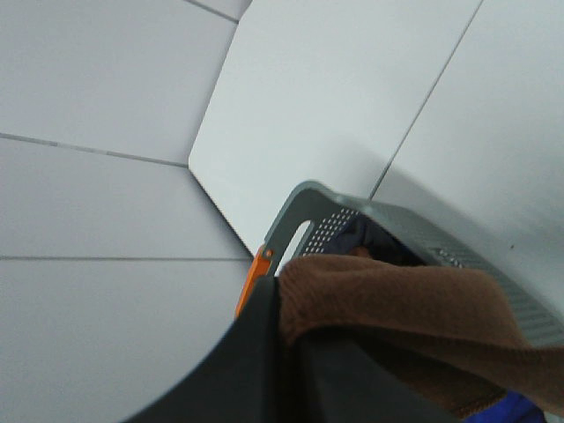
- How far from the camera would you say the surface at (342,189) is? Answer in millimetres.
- The surface at (342,189) sits 756mm from the camera.
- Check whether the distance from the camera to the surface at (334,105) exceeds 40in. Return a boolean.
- false
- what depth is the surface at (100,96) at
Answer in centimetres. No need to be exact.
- The z-distance from the camera to the surface at (100,96) is 96cm.
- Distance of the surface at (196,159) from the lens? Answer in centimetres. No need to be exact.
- The camera sees the surface at (196,159) at a depth of 117cm.
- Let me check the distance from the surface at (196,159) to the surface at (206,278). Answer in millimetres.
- The 3D distance between the surface at (196,159) and the surface at (206,278) comes to 413mm.
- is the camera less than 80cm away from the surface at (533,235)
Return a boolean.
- true
